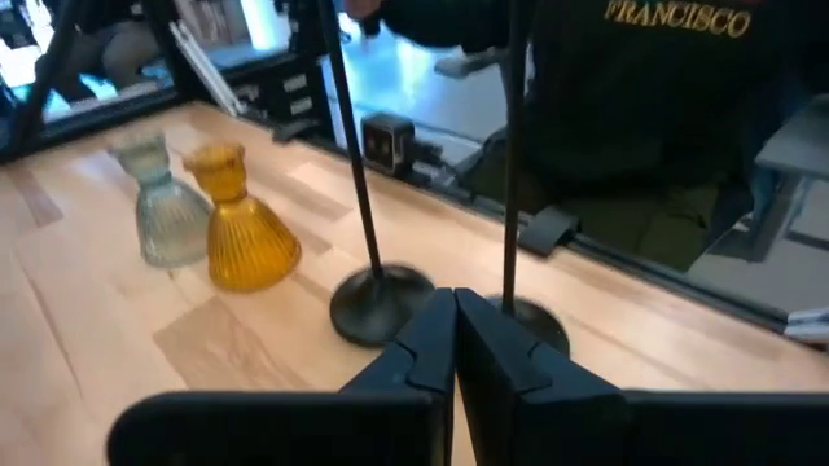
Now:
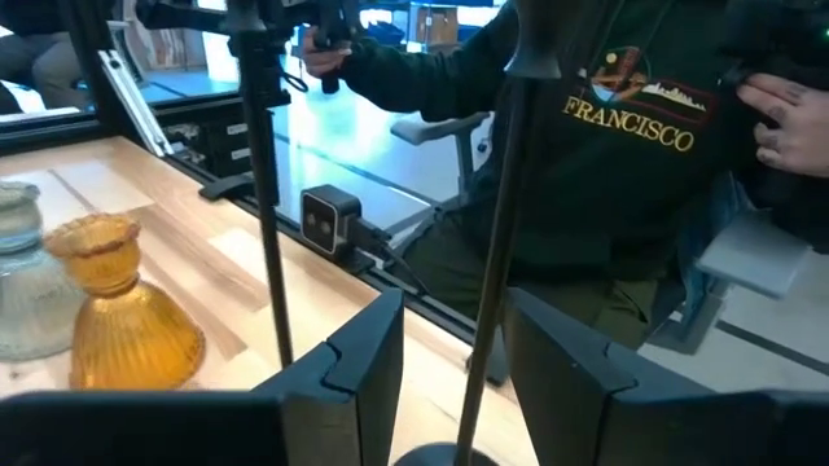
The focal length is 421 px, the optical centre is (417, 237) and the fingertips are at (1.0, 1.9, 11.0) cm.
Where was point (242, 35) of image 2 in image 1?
out of view
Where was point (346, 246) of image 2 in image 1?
[404, 165]
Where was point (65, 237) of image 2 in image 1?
[194, 160]
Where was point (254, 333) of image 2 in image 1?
[335, 236]
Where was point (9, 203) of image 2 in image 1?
[150, 145]
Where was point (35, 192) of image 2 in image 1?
[163, 138]
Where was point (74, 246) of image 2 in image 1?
[203, 164]
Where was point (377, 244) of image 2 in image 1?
[429, 157]
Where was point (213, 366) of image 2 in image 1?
[309, 260]
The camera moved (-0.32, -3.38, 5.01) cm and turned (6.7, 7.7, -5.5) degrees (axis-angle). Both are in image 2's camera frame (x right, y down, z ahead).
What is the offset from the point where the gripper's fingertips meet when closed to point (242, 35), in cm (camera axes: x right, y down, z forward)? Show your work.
Match in image 1: out of view, so can't triangulate
Depth by eye ~ 11.8 cm
Right of the camera = (x - centre x) * depth / focal length = (242 - 417) * 11.8 / 421 = -4.9 cm
Down from the camera = (y - centre y) * depth / focal length = (35 - 237) * 11.8 / 421 = -5.7 cm
Offset = (right, down, depth) - fingertips = (-4.9, -5.7, 11.8) - (1.0, 1.9, 11.0) = (-5.9, -7.6, 0.8) cm
Is that point where the fingertips would close? no
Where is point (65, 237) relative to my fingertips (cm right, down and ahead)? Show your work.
Match in image 1: (194, 160)
Lens distortion: small
With the camera's turn undone = (194, 160) rotated by (-6.7, -7.7, 5.5) degrees = (128, 181)
Shift in x = 128 - 65 = 63 px
Pixels from centre = 128 - 417 = -289 px
Depth = (focal length * move right - pixels from centre * move ahead) / shift = (421 * (-0.32) - (-289) * 5.01) / 63 = (-134.72 - (-1447.89)) / 63 = 1313.17 / 63 = 20.8 cm
Right of the camera ~ -17.6 cm
Down from the camera ~ 0.0 cm
Offset = (right, down, depth) - fingertips = (-17.6, 0.0, 20.8) - (1.0, 1.9, 11.0) = (-18.6, -1.9, 9.8) cm
Is that point where the fingertips would close? no
